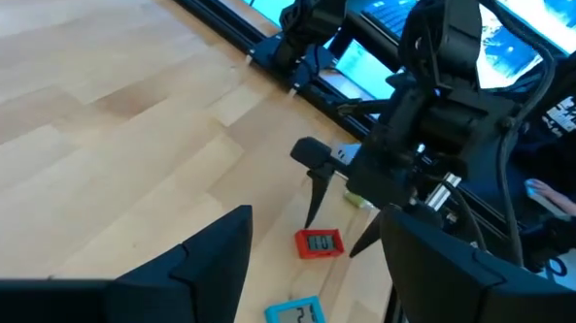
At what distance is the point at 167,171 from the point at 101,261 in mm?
128

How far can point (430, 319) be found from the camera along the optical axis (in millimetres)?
76

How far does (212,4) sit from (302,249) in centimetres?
53.2

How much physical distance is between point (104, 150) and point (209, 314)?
1.201 feet

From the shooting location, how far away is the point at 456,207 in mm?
586

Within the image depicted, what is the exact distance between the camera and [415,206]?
0.331m

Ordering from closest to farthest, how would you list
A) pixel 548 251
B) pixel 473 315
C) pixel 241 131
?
1. pixel 473 315
2. pixel 241 131
3. pixel 548 251

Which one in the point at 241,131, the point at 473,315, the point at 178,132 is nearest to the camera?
the point at 473,315

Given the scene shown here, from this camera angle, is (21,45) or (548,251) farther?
(548,251)

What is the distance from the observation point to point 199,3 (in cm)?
63.4

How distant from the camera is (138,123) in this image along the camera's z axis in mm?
415

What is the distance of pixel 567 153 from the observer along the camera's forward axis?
43.10 inches

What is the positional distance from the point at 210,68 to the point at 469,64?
40.1cm

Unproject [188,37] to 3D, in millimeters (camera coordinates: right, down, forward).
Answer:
(-182, -228, 576)

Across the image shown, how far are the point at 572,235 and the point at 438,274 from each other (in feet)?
1.993

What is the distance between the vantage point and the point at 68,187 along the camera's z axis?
327 mm

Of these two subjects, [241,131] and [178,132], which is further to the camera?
[241,131]

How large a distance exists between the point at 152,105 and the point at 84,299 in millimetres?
452

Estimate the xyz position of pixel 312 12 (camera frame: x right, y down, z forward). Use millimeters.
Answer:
(39, -238, 502)

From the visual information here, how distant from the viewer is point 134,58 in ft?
1.581

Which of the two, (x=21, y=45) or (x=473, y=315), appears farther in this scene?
(x=21, y=45)

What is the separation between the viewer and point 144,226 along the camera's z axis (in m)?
0.339

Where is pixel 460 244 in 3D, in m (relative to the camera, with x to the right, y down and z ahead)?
(0.042, 0.020, 0.076)
